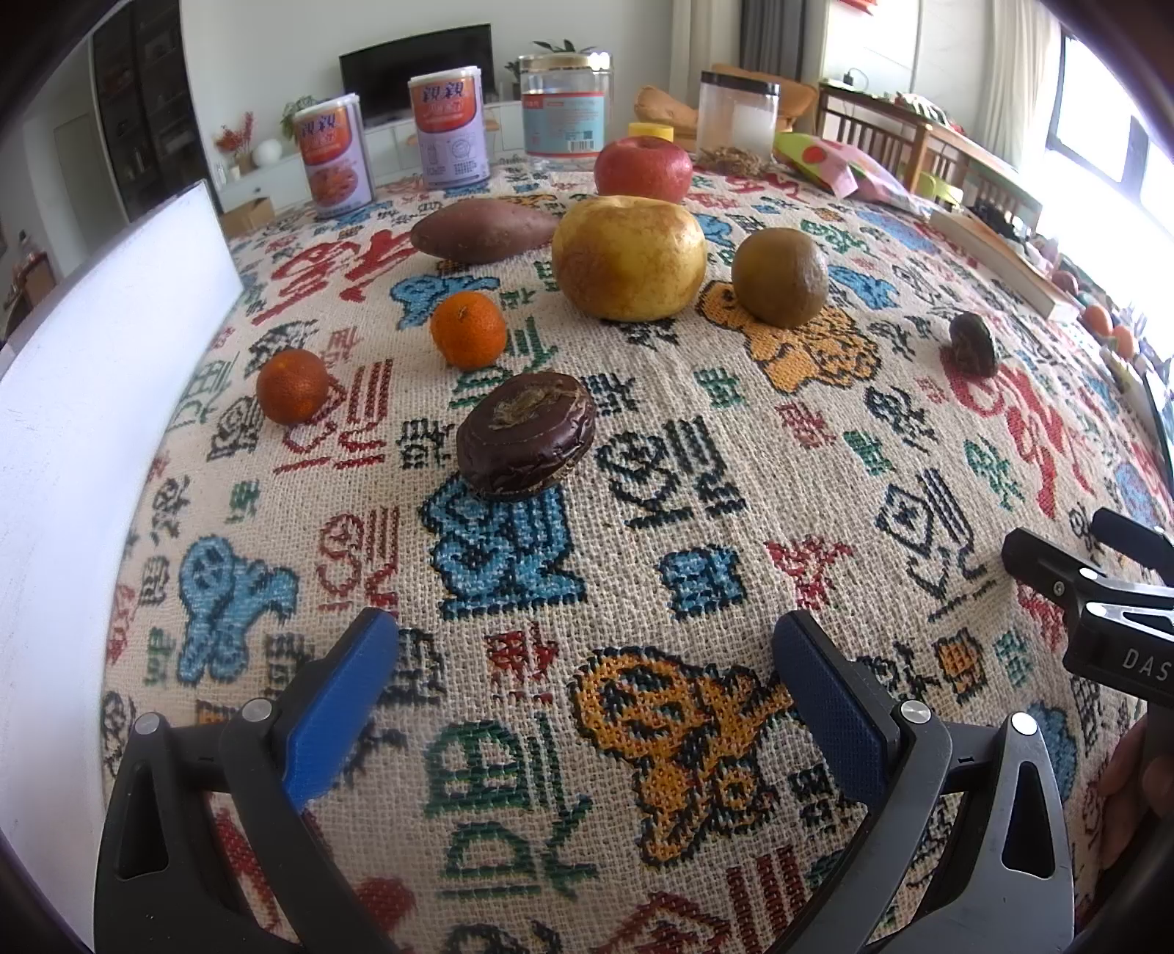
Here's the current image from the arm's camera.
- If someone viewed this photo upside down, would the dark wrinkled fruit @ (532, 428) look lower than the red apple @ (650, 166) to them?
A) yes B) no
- B) no
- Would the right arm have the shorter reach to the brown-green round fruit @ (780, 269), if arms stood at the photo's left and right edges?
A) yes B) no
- A) yes
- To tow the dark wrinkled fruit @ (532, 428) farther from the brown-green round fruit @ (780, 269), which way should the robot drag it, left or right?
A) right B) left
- B) left
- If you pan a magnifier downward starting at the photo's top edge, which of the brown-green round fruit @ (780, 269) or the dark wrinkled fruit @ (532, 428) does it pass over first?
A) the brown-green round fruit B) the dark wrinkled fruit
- A) the brown-green round fruit
